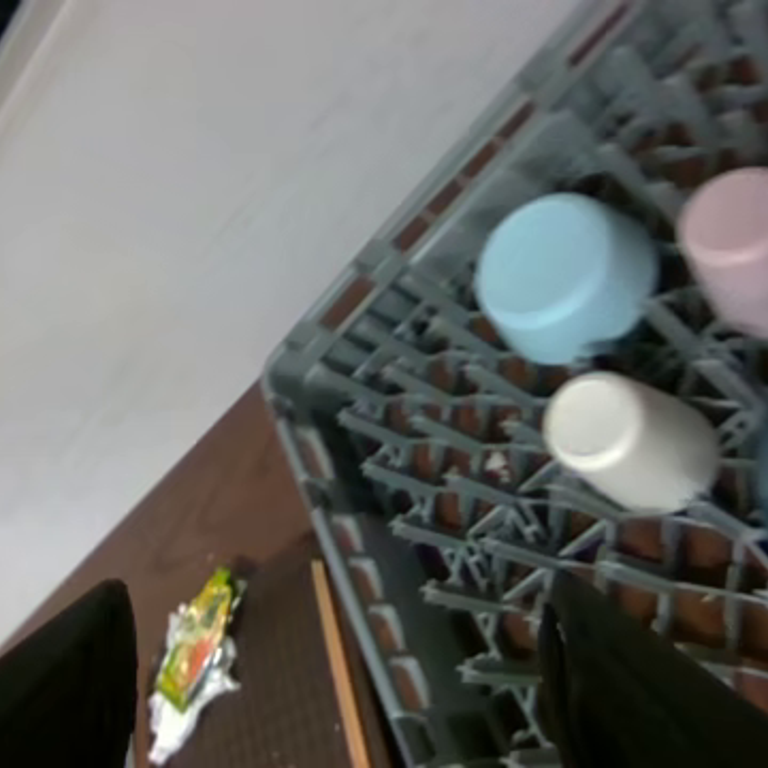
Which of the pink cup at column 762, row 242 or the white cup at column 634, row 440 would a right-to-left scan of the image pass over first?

the pink cup

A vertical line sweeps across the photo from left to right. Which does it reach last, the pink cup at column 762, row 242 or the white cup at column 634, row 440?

the pink cup

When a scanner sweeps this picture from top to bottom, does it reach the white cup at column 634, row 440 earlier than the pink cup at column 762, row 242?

no

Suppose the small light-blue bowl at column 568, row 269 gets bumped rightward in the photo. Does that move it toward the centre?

no

